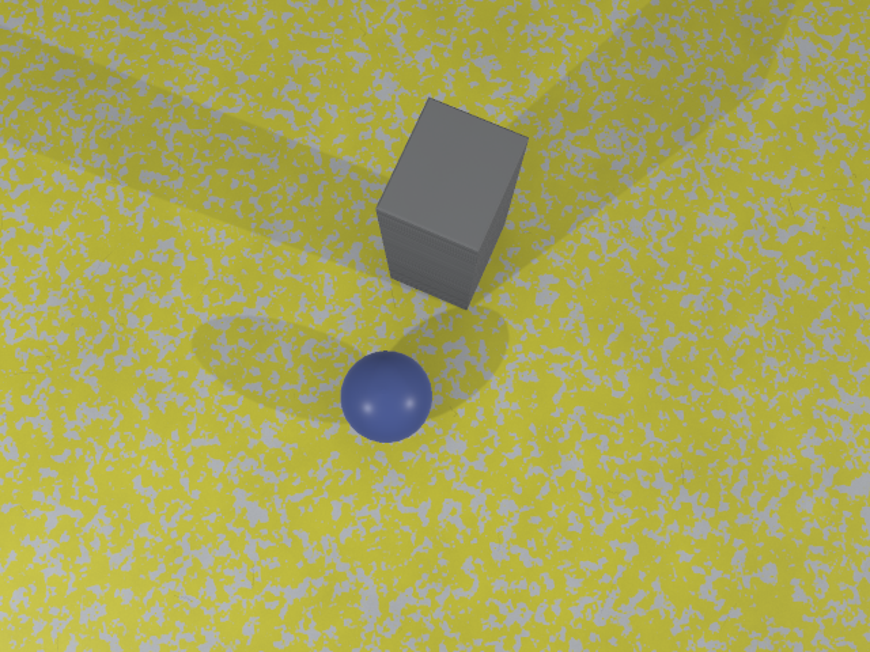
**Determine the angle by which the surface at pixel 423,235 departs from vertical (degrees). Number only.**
1

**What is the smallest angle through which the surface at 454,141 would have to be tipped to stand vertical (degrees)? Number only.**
90

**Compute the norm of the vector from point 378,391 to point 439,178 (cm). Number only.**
9.3

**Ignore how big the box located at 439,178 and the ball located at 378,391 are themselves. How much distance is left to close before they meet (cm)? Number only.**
3.3

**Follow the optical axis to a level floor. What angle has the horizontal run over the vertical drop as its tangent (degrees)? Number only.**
11

